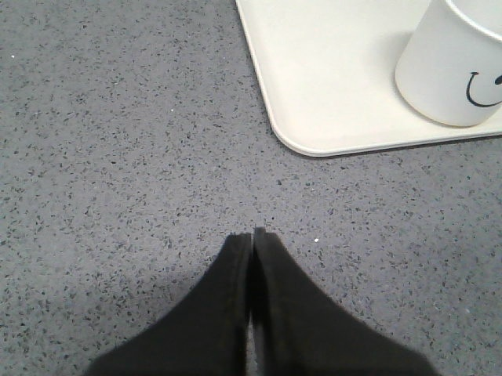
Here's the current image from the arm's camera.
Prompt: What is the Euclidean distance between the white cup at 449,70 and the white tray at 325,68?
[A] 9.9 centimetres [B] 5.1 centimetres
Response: A

